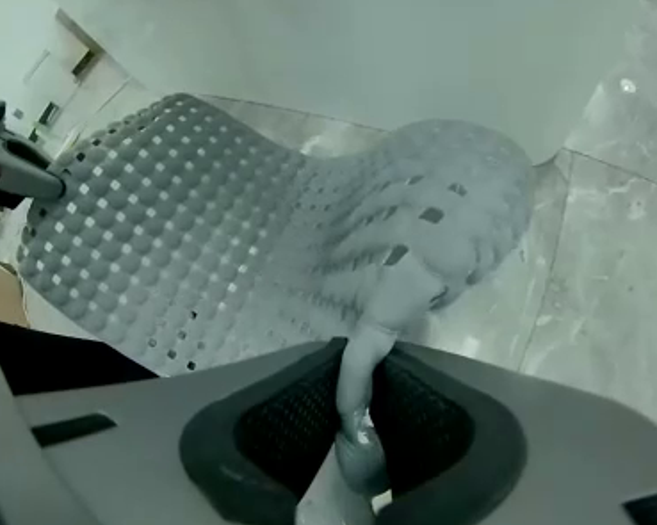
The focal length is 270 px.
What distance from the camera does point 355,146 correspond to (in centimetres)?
46.3

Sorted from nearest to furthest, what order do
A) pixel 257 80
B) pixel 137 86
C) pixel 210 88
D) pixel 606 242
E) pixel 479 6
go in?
pixel 479 6, pixel 606 242, pixel 257 80, pixel 210 88, pixel 137 86

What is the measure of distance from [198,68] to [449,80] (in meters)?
0.602

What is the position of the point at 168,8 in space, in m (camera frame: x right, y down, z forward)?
(-0.324, -0.455, 0.331)

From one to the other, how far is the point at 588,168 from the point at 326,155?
47.1 cm

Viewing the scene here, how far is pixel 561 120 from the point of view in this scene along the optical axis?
23.4cm

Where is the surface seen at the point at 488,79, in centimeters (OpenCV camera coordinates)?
(18.2, -20.4, 22.7)

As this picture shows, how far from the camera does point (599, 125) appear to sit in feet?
0.975

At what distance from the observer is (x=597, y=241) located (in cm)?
28.9

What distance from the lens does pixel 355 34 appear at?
256mm

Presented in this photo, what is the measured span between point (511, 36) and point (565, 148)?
10.87 inches

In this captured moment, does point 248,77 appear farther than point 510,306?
Yes

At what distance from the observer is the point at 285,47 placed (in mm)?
334

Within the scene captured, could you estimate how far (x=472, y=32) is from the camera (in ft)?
0.599

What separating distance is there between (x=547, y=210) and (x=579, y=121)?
0.204m

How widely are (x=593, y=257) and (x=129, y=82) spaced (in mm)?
1865

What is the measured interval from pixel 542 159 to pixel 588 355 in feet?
0.997

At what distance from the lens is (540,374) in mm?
300

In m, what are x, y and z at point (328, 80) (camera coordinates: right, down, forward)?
(-0.006, -0.294, 0.374)

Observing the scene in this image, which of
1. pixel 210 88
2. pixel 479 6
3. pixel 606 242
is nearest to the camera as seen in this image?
pixel 479 6

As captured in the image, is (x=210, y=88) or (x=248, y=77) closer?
(x=248, y=77)

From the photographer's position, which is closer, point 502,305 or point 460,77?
point 460,77

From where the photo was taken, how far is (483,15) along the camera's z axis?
0.158 metres
